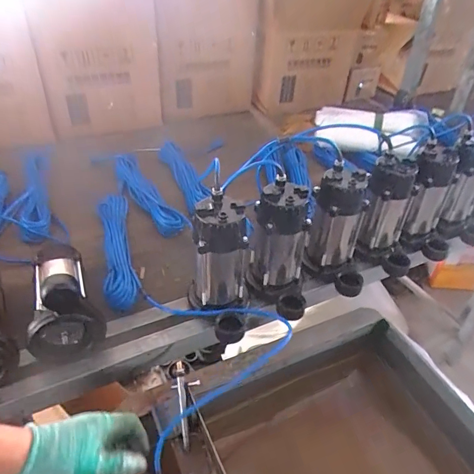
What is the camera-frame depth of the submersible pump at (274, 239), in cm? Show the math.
Edge pixels: (284, 175), (278, 313)
Real span across the view ≈ 26.5 cm
Span in pixels = √((284 - 278)² + (313 - 175)²) = 138 px
Focal length ≈ 400 px
Depth = focal length · real span / span in pixels = 400 · 26.5 / 138 = 76.8 cm
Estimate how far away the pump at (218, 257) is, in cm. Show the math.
Edge pixels: (224, 194), (216, 336)
Real span across the view ≈ 25.4 cm
Span in pixels = √((224 - 216)² + (336 - 194)²) = 142 px
Depth = focal length · real span / span in pixels = 400 · 25.4 / 142 = 71.5 cm
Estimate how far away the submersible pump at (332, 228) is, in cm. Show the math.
Edge pixels: (347, 168), (339, 292)
Real span across the view ≈ 25.7 cm
Span in pixels = √((347 - 339)² + (292 - 168)²) = 124 px
Depth = focal length · real span / span in pixels = 400 · 25.7 / 124 = 82.9 cm
